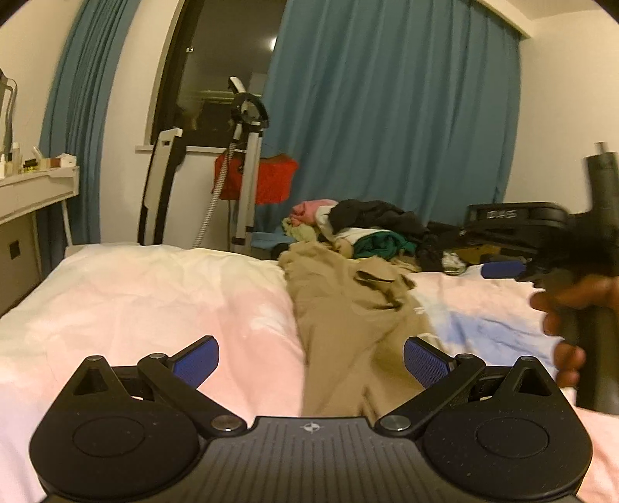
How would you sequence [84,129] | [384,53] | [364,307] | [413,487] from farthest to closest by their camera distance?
[384,53] > [84,129] > [364,307] > [413,487]

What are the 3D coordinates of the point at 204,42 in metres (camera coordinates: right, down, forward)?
(-0.670, -1.410, 1.274)

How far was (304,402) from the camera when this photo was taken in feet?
0.866

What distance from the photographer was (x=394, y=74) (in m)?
1.387

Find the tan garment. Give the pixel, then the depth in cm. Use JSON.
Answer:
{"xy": [348, 310], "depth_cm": 43.0}

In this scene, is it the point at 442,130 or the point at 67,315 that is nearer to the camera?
the point at 67,315

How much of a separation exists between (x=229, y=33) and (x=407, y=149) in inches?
52.73

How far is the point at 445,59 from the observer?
1.376 meters

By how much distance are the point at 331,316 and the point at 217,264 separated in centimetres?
25.7

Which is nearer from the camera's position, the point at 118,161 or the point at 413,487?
the point at 413,487

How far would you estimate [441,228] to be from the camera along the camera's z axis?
5.751ft

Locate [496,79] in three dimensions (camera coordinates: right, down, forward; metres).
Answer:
(1.348, -1.420, 1.458)

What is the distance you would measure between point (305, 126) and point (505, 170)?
1.512 m

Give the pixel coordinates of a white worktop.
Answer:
[34,190]

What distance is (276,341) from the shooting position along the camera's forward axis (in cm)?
34.3

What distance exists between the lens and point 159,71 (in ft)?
3.966

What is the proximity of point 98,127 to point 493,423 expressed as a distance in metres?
1.876

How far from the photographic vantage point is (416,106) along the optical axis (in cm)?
148.2

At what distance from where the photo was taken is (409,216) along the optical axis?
1290 millimetres

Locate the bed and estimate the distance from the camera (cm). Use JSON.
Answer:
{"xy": [154, 294], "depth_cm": 40.0}

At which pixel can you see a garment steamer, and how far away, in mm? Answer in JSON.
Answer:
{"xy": [247, 162], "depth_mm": 972}
